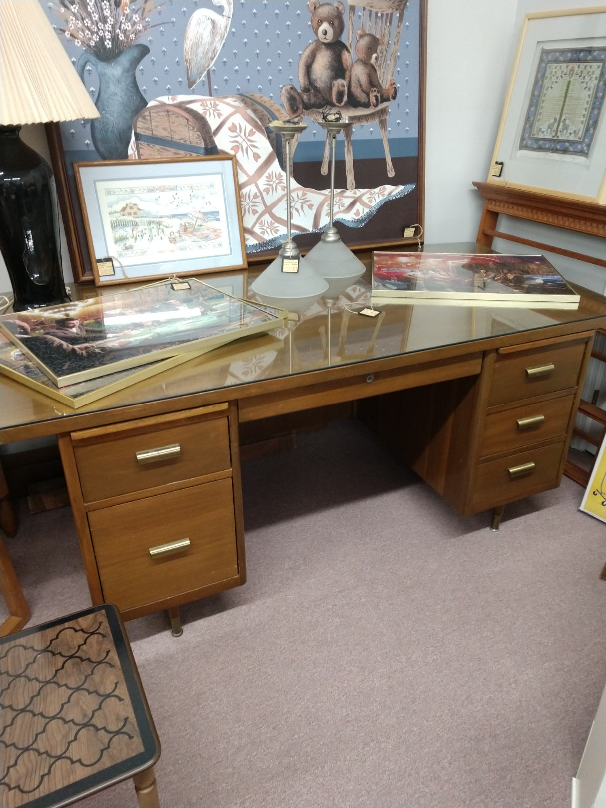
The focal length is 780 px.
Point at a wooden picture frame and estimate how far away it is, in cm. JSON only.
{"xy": [161, 217], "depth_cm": 222.7}
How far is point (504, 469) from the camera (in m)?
2.288
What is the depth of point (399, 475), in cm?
275.6
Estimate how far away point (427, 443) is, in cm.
243.2
